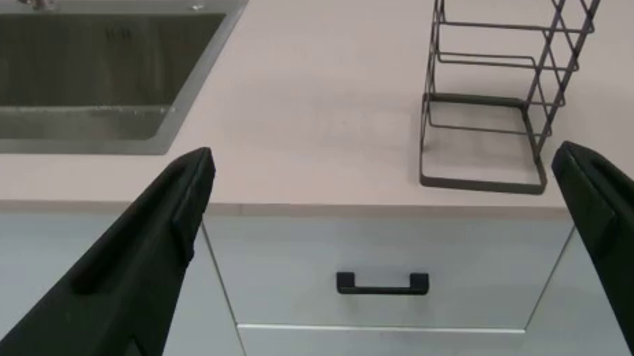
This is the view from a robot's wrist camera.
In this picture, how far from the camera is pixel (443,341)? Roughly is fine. 58 centimeters.
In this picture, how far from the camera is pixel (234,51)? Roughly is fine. 66 centimeters.
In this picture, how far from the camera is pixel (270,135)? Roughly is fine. 50 centimeters.
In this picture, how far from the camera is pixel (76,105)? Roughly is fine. 90 centimeters.
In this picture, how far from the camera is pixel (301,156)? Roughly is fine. 47 centimeters.
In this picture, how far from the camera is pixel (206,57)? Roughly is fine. 65 centimeters.
